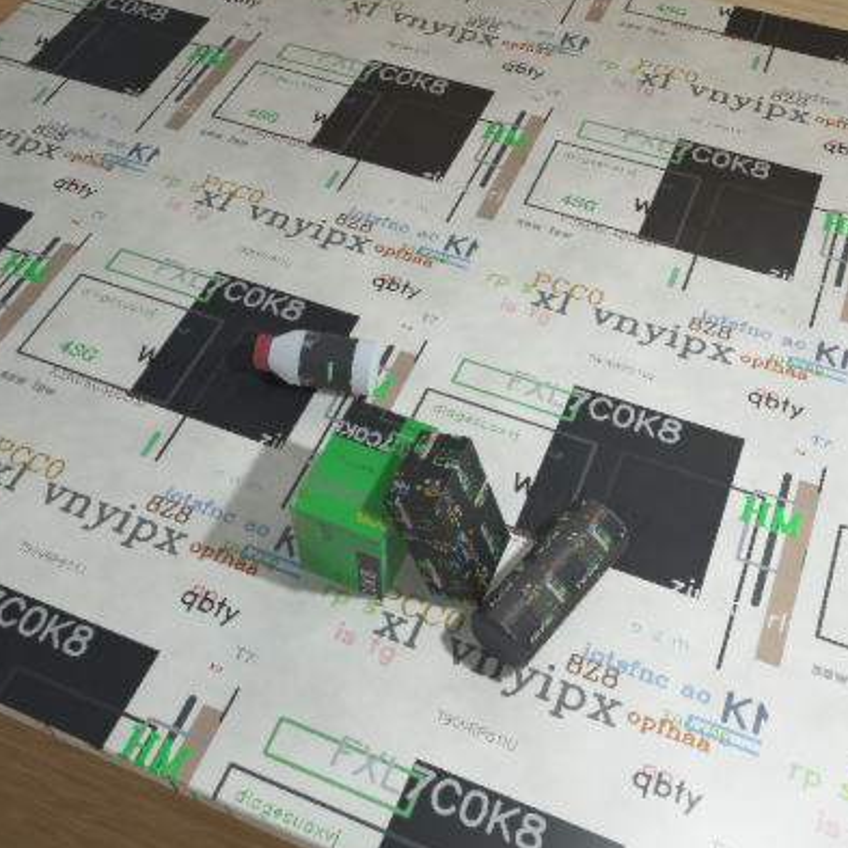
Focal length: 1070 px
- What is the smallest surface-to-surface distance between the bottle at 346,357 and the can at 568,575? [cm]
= 20
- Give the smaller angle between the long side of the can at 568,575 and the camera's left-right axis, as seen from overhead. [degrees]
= 50
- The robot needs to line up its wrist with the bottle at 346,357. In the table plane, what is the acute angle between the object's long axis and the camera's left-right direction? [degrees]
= 11
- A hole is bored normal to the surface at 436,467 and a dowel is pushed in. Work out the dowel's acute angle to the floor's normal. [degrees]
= 19
